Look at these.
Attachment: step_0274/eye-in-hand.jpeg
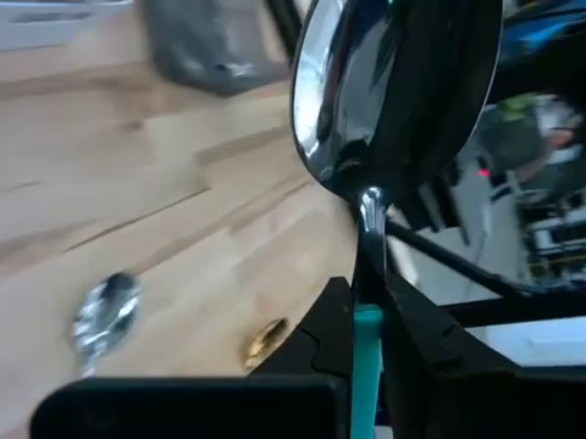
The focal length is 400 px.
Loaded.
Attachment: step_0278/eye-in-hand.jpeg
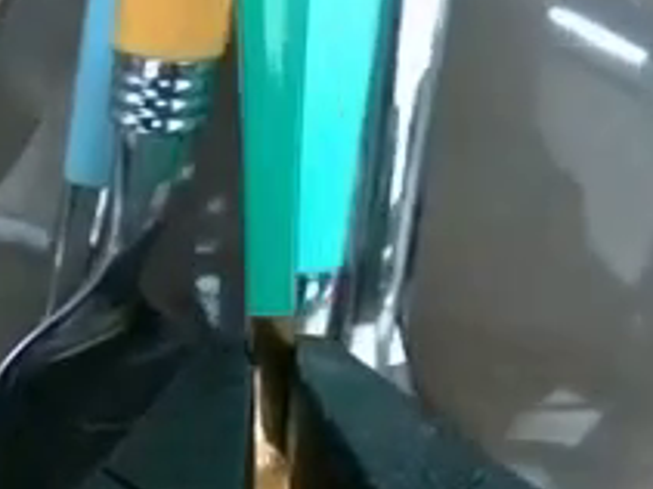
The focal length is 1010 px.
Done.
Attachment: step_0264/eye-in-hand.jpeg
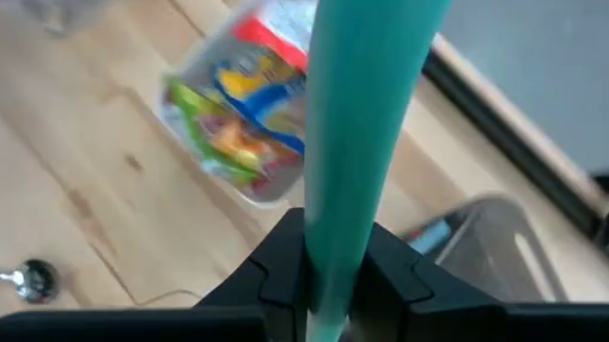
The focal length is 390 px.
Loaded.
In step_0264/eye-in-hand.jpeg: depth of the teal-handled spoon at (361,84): 5.6 cm.
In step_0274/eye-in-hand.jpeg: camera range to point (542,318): 57.9 cm.
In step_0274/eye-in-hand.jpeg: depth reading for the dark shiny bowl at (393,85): 11.3 cm.
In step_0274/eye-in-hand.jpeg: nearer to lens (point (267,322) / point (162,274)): Point (162,274).
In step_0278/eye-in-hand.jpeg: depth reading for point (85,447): 12.3 cm.
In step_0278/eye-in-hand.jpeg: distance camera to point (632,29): 14.2 cm.
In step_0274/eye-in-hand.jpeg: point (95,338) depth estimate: 30.4 cm.
